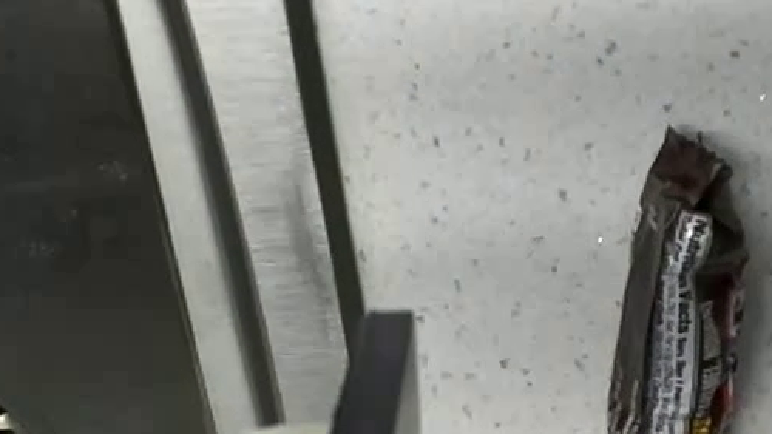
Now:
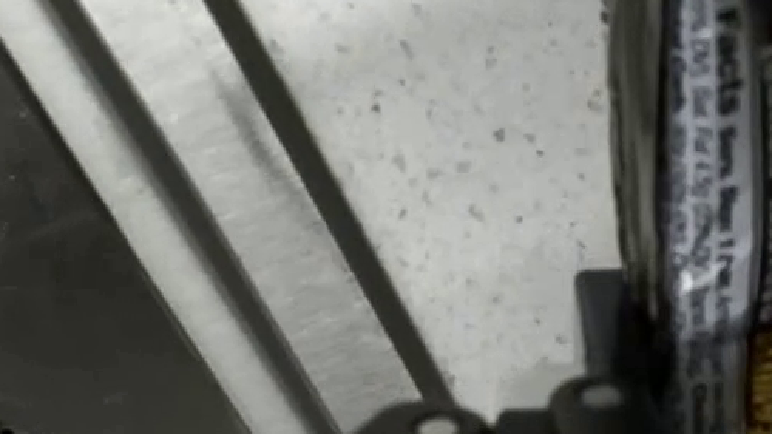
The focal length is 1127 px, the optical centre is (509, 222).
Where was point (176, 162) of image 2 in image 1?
[257, 311]
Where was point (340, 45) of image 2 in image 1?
[409, 268]
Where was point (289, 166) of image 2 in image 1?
[341, 339]
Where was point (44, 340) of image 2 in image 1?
[49, 344]
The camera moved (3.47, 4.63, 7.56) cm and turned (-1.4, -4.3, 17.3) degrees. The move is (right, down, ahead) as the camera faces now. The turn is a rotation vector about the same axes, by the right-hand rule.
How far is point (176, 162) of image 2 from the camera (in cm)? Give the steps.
In image 1: (257, 311)
Lens distortion: small
Corrected for the turn = (257, 311) rotated by (1.4, 4.3, -17.3) degrees = (377, 340)
Parallax in x = 377 - 176 = 201 px
Pixels from centre = 377 - 509 = -132 px
Depth = (focal length × move right - pixels from centre × move ahead) / parallax = (1127 × 3.47 - (-132) × 7.56) / 201 = (3910.69 - (-997.92)) / 201 = 4908.61 / 201 = 24.4 cm
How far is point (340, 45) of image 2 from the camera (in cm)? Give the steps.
In image 1: (409, 268)
Lens distortion: small
Corrected for the turn = (409, 268) rotated by (1.4, 4.3, -17.3) degrees = (507, 256)
Parallax in y = 256 - 45 = 211 px
Pixels from centre = 256 - 222 = 34 px
Depth = (focal length × move down - pixels from centre × move ahead) / parallax = (1127 × 4.63 - 34 × 7.56) / 211 = (5218.01 - 257.04) / 211 = 4960.97 / 211 = 23.5 cm
